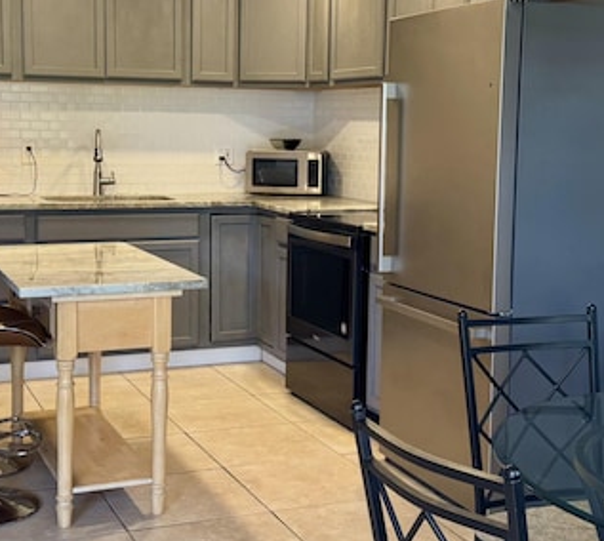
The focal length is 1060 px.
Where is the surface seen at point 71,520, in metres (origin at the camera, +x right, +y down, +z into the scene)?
(-0.78, 0.86, 3.78)

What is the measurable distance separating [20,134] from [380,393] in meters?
3.03

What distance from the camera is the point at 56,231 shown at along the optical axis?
18.8ft

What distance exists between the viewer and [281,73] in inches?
244

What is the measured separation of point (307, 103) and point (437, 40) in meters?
3.08

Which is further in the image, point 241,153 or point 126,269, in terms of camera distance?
point 241,153

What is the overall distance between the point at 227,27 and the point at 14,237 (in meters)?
1.73

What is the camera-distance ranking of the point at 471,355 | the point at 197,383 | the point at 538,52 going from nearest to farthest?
the point at 471,355 → the point at 538,52 → the point at 197,383

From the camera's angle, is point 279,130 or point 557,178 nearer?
point 557,178

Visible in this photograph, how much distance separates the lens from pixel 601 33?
346 cm

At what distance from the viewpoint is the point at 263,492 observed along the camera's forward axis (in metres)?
4.09

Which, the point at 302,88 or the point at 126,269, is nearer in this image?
the point at 126,269

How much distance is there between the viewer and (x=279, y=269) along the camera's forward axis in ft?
19.0

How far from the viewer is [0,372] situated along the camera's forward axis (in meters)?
5.86

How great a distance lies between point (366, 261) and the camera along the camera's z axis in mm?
4747

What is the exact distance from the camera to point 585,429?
7.32 feet

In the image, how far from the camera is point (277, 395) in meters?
5.55

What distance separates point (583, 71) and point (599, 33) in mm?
140

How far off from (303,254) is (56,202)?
1372mm

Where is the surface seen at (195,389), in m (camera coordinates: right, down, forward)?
(-0.55, 0.62, 5.66)

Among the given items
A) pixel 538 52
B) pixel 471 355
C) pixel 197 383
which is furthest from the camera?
pixel 197 383

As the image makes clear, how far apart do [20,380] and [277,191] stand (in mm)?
2253

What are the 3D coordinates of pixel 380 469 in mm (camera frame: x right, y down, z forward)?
(129, 325, 1745)
